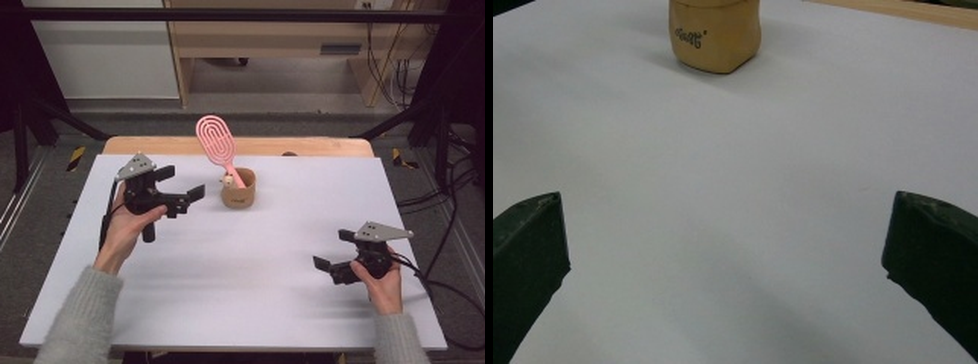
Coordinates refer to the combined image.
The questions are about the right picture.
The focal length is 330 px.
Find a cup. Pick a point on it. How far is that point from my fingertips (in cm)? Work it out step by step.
Where the fingertips would meet: at (719, 207), depth: about 11.2 cm
Cup: at (714, 34), depth: about 26.3 cm
Forward = object depth - fingertip depth = 26.3 - 11.2 = 15.1 cm
Right of the fingertips: about 0.8 cm
Down from the fingertips: about -12.8 cm
Total distance = sqrt(forward^2 + right^2 + down^2) = sqrt(15.1^2 + 0.8^2 + (-12.8)^2) = 19.8 cm
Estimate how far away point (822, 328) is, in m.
0.138
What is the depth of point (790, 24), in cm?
34.5
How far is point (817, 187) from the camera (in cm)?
19.1
